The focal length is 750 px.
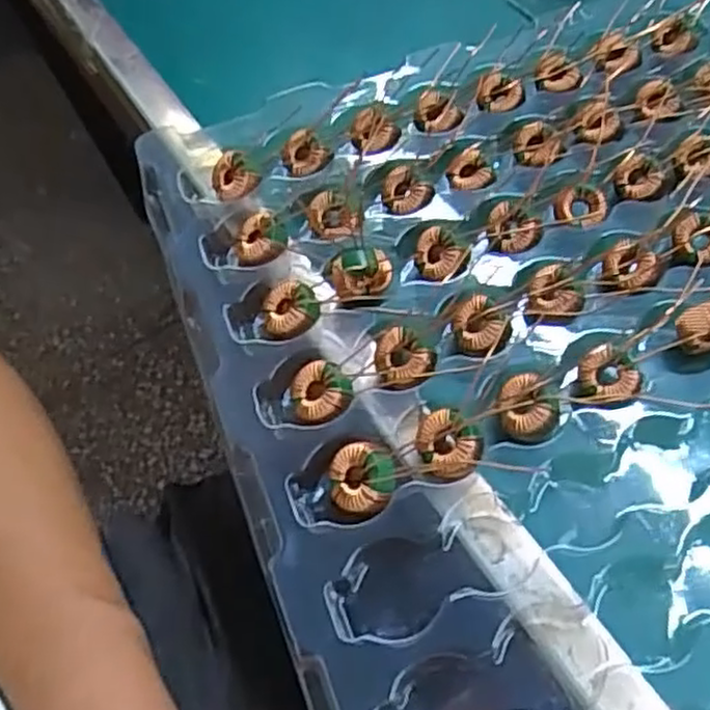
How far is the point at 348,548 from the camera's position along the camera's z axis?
238 mm

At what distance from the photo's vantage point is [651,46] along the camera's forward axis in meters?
0.34

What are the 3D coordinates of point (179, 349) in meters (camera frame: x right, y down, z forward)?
(-0.256, -0.013, 1.163)

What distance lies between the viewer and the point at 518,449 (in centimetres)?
25.0

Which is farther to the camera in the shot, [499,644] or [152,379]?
[152,379]

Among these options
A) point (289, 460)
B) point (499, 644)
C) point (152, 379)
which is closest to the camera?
point (499, 644)

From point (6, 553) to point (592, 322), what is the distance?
0.24 meters

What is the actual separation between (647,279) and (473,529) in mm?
116

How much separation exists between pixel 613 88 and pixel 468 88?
0.221 feet

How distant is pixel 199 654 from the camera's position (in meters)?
0.39

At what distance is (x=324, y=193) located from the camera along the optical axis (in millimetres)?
307

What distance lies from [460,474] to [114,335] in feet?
3.35

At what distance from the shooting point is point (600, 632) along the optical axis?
0.23m

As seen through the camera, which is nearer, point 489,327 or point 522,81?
point 489,327

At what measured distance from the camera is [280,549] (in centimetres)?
23.8

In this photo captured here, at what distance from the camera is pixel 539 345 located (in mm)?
269

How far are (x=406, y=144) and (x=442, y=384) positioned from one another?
0.12m

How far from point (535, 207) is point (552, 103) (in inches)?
2.67

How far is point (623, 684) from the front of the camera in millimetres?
223

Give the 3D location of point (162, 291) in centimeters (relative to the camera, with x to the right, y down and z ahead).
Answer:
(-29.8, -10.5, 122.9)

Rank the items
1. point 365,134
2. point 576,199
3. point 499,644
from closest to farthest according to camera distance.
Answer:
1. point 499,644
2. point 576,199
3. point 365,134

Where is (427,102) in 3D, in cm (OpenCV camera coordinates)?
(3.3, -11.5, 33.3)
